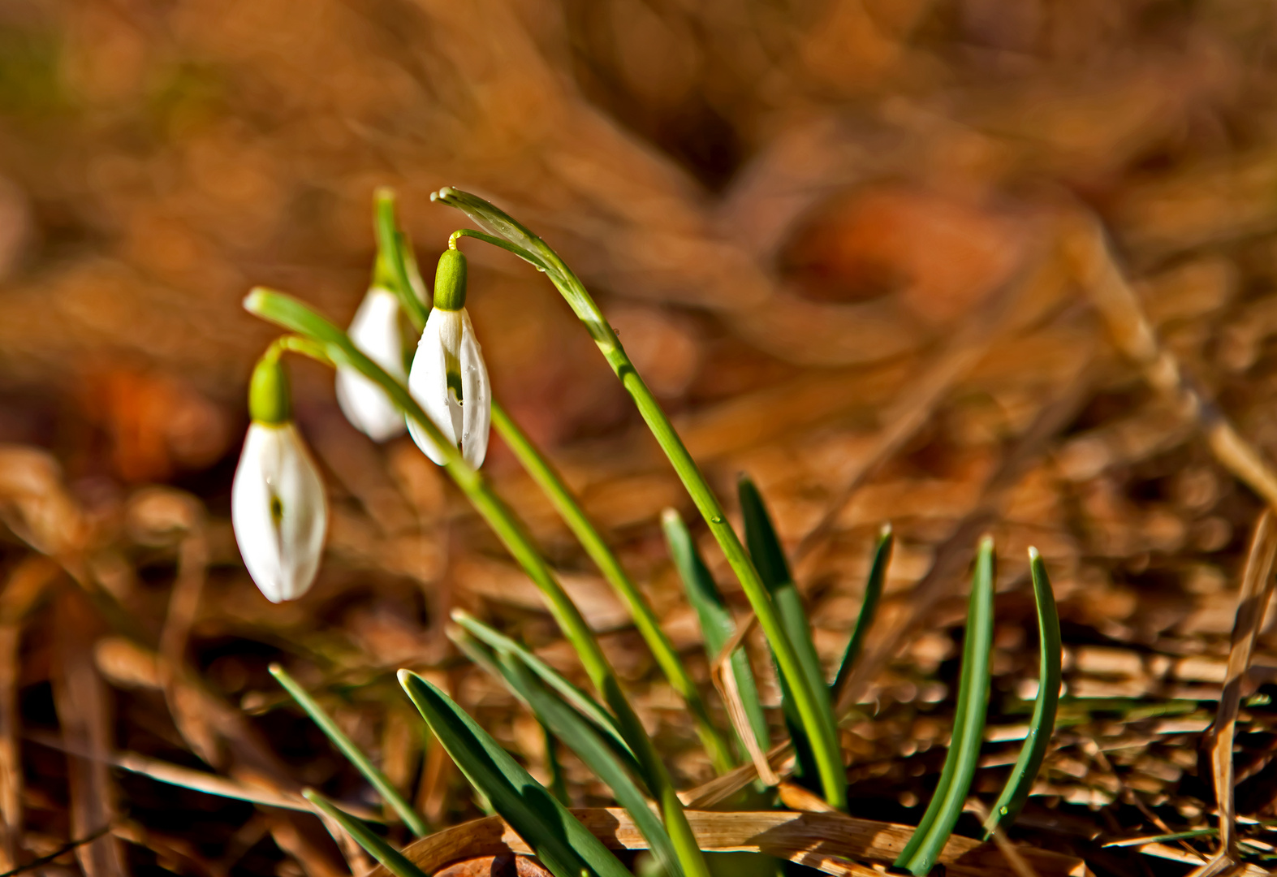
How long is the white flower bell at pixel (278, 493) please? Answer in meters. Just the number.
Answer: 0.028
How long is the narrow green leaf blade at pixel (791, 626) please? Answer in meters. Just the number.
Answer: 0.039
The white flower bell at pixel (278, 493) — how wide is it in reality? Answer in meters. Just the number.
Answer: 0.011
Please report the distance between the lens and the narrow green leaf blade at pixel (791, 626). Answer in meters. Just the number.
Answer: 0.155
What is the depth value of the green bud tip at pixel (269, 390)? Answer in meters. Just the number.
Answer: 0.141
